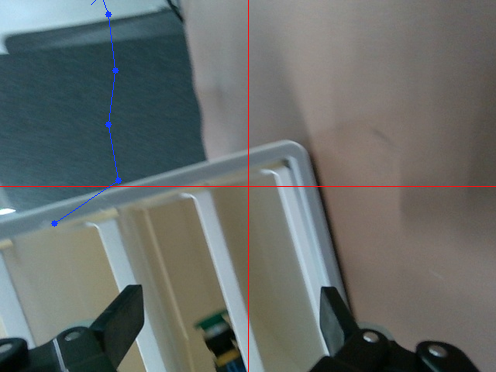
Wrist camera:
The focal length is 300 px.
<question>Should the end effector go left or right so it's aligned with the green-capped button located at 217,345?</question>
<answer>left</answer>
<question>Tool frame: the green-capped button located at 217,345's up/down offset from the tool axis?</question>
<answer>down 10 cm</answer>
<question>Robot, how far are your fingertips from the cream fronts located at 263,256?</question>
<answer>around 11 cm</answer>
